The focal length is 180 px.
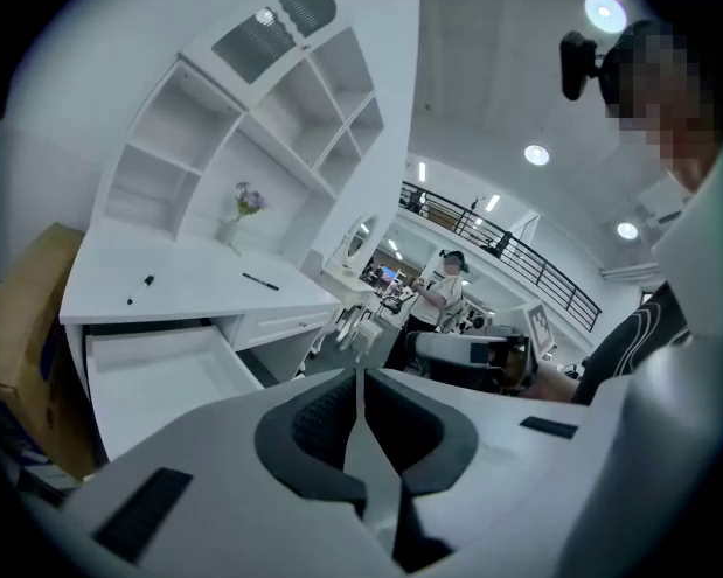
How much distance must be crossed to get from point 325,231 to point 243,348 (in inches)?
52.22

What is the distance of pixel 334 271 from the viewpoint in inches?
77.01

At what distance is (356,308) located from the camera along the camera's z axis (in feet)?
8.485

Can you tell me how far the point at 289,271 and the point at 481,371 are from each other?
102.2cm

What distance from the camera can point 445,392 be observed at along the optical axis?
6.9cm

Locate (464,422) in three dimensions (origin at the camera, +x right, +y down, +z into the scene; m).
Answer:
(0.035, 0.046, 0.047)

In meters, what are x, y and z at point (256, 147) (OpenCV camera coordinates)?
(-0.538, -0.716, 0.669)

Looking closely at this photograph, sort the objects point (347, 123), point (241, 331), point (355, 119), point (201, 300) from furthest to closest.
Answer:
point (355, 119) → point (347, 123) → point (241, 331) → point (201, 300)

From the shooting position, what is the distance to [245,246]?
3.003 ft

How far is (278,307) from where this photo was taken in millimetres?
560

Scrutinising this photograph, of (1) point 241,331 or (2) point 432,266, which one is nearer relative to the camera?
(1) point 241,331

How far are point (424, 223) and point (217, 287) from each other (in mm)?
5190

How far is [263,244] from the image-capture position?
1063 millimetres

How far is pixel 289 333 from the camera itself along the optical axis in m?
0.722

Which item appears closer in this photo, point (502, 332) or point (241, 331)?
point (502, 332)

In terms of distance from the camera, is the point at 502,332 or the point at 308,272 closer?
the point at 502,332

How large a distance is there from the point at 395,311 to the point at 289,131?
4088 millimetres

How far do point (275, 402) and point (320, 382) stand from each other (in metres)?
0.028

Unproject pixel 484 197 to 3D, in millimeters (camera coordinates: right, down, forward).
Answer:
(3972, -2930, 4628)

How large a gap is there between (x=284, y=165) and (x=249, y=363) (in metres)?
1.420

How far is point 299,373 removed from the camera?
133.3 cm

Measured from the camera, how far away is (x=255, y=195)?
27.37 inches

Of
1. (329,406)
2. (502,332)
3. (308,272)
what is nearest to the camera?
(329,406)
